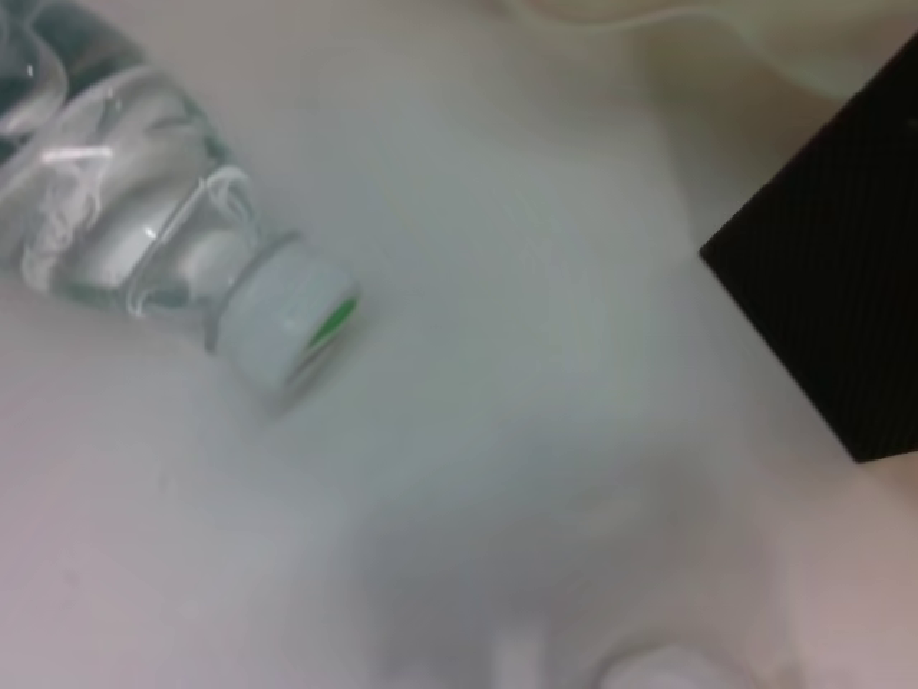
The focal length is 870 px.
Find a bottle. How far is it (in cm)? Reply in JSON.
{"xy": [129, 208], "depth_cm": 18.0}
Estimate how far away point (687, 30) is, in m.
0.26
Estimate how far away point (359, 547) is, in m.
0.21
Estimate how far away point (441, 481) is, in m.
0.22
